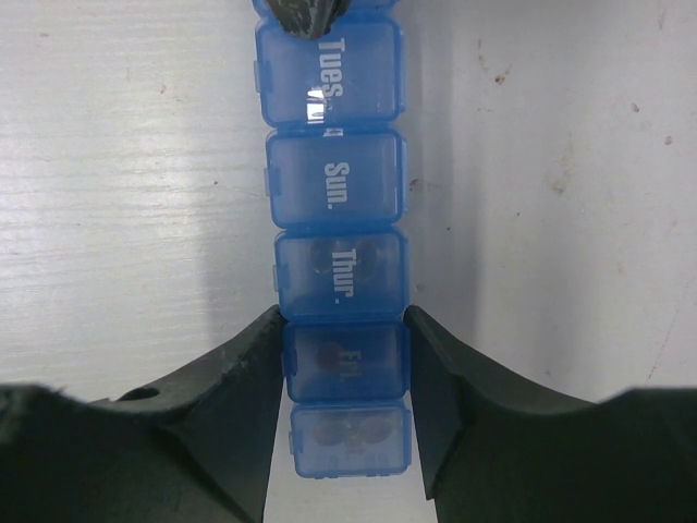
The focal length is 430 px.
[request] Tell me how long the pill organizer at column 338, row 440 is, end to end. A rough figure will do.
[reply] 4 cm
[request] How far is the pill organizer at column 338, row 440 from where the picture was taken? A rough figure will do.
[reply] 14 cm
